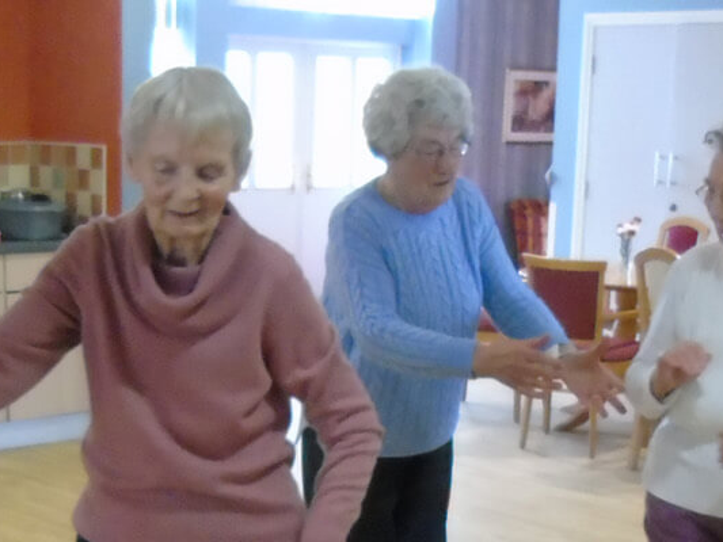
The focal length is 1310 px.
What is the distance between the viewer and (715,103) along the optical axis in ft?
22.1

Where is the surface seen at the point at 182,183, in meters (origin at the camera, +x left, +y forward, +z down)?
(0.19, 1.36, -0.09)

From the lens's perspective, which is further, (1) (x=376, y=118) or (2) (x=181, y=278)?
(1) (x=376, y=118)

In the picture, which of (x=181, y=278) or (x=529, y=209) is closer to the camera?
(x=181, y=278)

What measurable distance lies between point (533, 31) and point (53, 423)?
497 centimetres

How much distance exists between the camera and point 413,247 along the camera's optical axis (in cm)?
210

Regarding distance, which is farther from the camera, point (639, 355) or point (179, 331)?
point (639, 355)

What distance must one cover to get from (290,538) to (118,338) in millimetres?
290

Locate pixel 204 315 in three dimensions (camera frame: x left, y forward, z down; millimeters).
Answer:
(168, 1392, 47)

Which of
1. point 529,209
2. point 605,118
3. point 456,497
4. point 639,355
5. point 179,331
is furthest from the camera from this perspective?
point 529,209

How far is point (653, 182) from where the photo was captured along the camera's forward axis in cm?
698

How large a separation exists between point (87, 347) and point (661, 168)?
230 inches

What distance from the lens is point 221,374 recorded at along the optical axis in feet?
4.59

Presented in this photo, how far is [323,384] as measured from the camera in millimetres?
1439

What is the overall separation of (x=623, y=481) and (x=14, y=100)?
2.87 meters

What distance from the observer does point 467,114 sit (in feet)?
6.85

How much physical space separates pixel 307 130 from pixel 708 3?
8.94 ft

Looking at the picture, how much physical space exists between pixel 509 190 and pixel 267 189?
172 centimetres

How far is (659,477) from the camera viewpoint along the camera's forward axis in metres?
1.96

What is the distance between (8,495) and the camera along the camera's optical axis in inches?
171

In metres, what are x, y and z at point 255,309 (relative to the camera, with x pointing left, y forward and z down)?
(0.11, 1.40, 0.04)

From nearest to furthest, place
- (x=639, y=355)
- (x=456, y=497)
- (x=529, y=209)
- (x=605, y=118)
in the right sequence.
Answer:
(x=639, y=355) → (x=456, y=497) → (x=605, y=118) → (x=529, y=209)

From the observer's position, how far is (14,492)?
4368 mm
